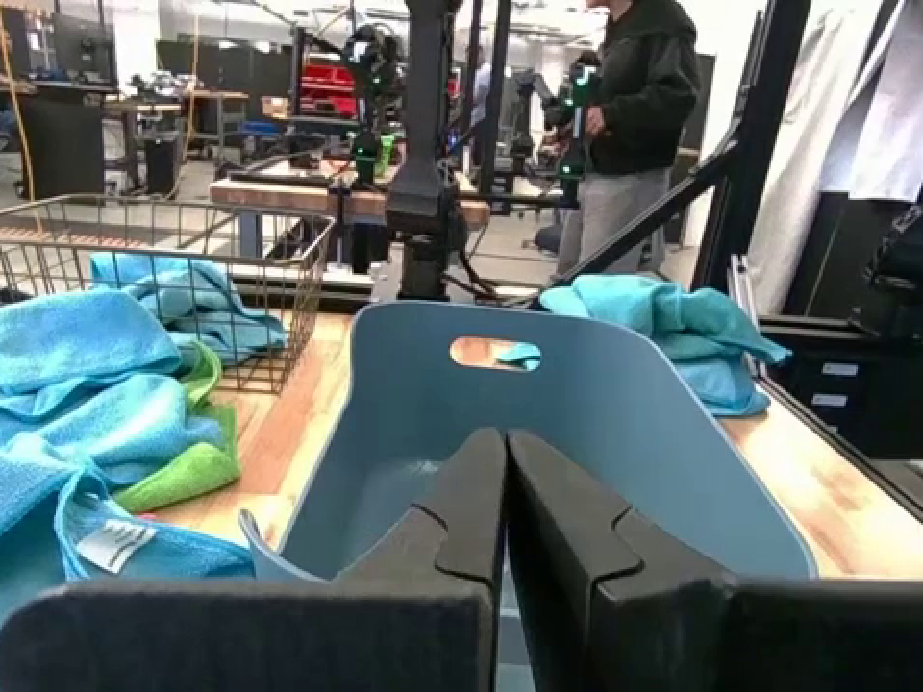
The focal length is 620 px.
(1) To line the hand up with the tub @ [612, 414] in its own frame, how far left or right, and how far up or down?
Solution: 9.4 cm to the right, then 12.2 cm down
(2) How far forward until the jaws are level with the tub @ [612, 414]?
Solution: about 27.2 cm
